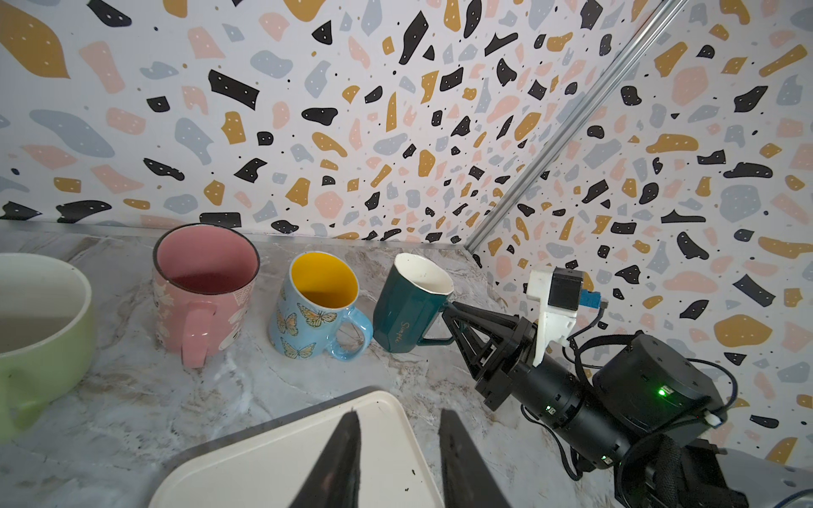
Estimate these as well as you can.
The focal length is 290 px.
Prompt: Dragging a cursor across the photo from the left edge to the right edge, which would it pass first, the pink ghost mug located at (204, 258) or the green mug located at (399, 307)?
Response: the pink ghost mug

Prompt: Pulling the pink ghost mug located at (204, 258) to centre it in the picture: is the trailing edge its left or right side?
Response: left

